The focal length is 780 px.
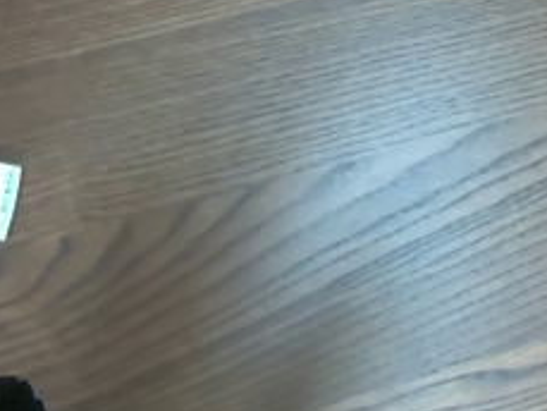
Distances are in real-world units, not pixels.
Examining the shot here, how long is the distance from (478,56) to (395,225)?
4.13 inches

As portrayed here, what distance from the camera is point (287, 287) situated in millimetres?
410

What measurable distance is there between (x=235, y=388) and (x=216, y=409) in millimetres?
14

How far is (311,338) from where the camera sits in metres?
0.408

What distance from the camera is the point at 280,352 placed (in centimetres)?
40.8

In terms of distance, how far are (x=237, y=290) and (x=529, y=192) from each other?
6.42 inches

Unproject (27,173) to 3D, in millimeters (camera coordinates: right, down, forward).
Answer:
(-121, -17, 418)

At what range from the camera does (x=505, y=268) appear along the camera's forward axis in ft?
1.333

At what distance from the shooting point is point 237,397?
0.408 m

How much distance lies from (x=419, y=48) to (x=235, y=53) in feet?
0.325

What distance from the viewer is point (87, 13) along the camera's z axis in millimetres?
423

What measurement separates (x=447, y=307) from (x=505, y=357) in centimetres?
4.1

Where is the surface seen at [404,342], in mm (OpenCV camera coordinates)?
(69, 72, 406)

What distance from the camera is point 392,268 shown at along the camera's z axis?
409mm

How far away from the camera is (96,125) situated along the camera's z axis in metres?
0.419

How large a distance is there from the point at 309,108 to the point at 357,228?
0.068m

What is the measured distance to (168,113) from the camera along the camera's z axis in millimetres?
418

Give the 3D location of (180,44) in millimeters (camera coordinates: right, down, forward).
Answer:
(-48, -85, 420)
